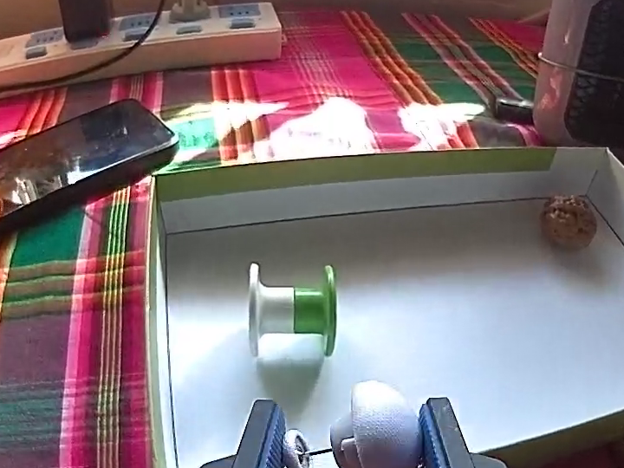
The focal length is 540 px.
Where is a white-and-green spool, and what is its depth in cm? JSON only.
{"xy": [291, 310], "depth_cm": 18.7}
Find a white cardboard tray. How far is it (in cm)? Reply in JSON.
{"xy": [522, 332], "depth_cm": 22.0}
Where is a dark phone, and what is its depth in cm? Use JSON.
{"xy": [42, 173], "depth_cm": 25.2}
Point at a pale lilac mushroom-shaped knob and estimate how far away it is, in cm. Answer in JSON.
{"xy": [374, 440], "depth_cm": 10.5}
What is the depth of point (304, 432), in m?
0.180
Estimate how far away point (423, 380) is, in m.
0.199
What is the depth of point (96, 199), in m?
0.256
